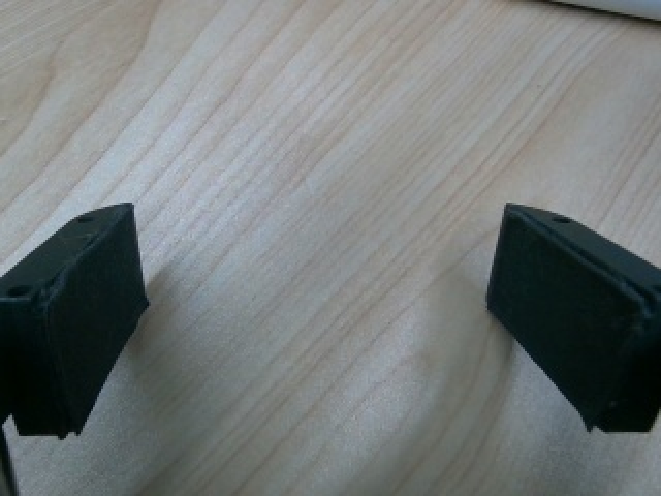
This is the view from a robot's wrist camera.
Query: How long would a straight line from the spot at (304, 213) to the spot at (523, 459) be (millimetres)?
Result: Estimated: 70mm.
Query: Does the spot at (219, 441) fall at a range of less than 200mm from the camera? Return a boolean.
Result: True
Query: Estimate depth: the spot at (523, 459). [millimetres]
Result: Somewhere near 93mm.
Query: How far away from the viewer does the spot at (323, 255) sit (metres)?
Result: The spot at (323, 255) sits about 0.106m away.
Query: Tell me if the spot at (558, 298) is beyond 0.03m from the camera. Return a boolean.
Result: True
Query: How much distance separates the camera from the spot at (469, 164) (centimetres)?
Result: Depth: 12.1cm.
